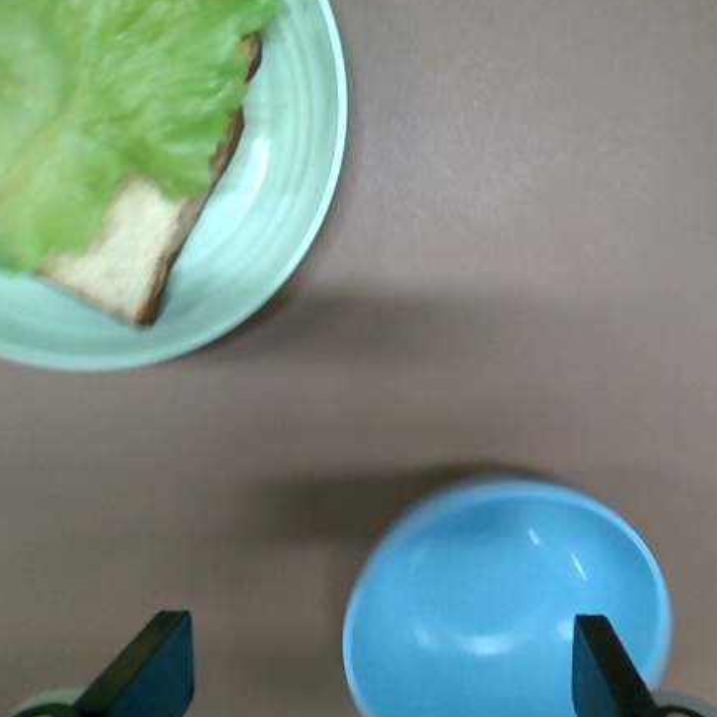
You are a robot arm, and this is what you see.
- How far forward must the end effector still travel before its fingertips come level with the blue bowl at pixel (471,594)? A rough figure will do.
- Roughly 13 cm.
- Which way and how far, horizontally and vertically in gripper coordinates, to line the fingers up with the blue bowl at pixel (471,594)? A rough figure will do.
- Right by 3 cm; down by 5 cm.
